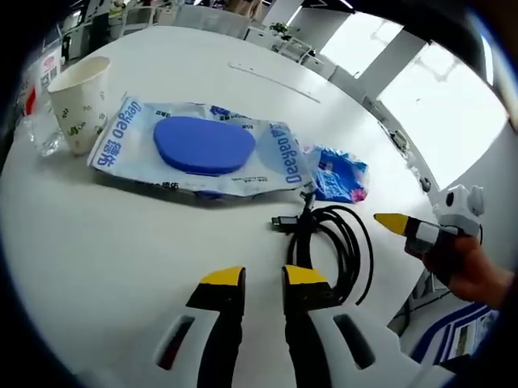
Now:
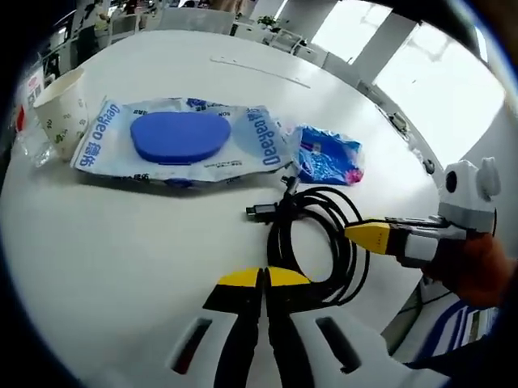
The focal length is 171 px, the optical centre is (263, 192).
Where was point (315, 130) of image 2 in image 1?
[330, 151]
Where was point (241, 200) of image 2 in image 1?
[263, 214]
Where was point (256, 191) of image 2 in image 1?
[278, 205]
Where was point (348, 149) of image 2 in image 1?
[356, 170]
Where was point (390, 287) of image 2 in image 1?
[385, 298]
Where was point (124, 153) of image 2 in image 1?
[147, 156]
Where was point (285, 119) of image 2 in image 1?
[302, 137]
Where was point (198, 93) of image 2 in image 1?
[219, 100]
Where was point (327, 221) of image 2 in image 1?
[337, 237]
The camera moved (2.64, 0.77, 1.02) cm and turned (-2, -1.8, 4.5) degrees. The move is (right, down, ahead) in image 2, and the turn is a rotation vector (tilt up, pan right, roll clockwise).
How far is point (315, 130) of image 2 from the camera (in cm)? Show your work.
Same point in image 1: (330, 151)
Lens distortion: too large to triangulate
Estimated depth ≈ 21.4 cm
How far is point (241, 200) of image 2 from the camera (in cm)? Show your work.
Same point in image 1: (263, 214)
Lens distortion: small
Corrected for the turn = (263, 214) rotated by (2, 1.8, -4.5) degrees = (270, 208)
Shift in x = 270 − 241 = 29 px
Pixels from centre = 270 − 263 = 7 px
Depth = (focal length × move right − pixels from centre × move ahead) ÷ shift = (171 × 2.64 − 7 × 1.02) ÷ 29 = (451.44 − 7.14) ÷ 29 = 444.3 ÷ 29 = 15.3 cm
